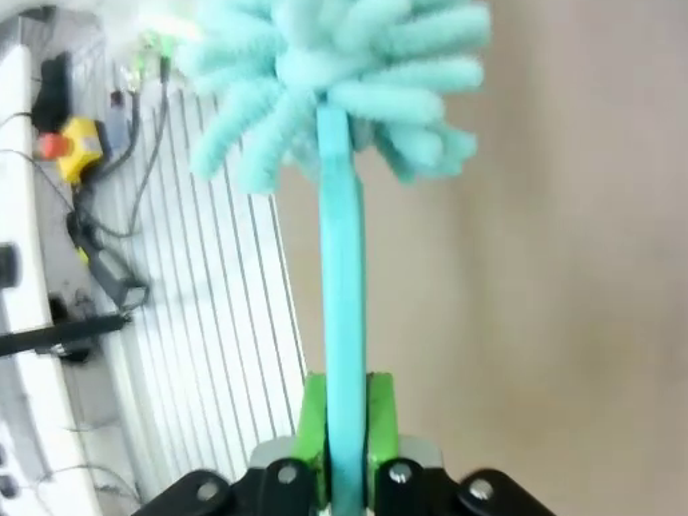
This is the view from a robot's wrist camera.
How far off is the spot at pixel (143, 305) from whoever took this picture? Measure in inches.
About 26.3in.

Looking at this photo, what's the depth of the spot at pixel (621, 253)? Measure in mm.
About 255mm.

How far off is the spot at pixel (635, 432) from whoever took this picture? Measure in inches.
About 9.9in.

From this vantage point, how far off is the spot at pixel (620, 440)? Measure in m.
About 0.256m.

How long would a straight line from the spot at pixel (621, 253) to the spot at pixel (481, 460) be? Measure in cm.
About 16.7cm.

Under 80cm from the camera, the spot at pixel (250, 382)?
Yes.

